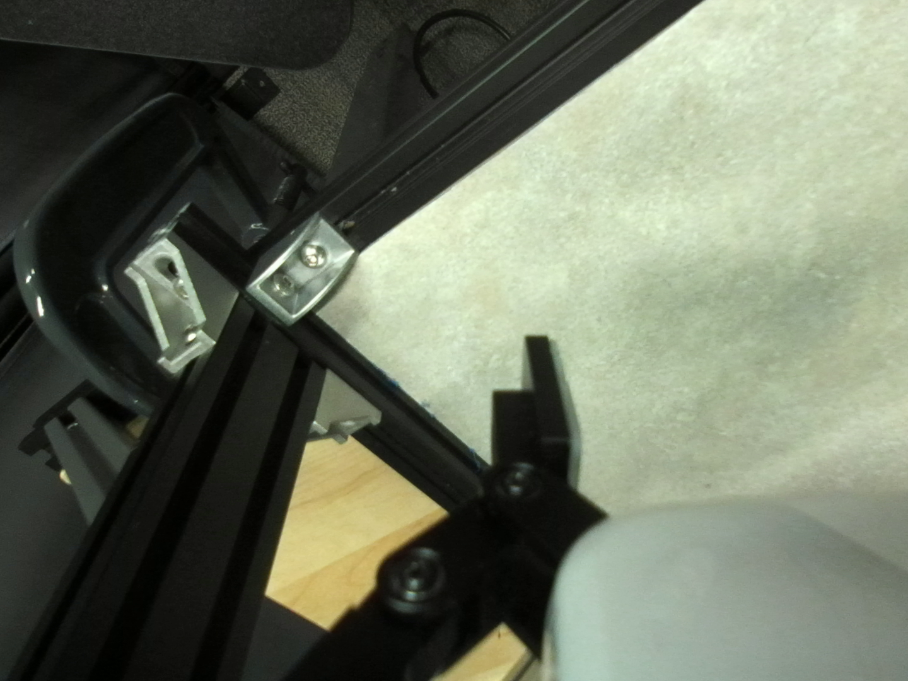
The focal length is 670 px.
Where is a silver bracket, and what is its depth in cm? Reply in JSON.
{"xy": [302, 268], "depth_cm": 22.6}
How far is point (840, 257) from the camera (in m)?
0.234
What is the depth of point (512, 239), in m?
0.228
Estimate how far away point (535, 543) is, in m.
0.096
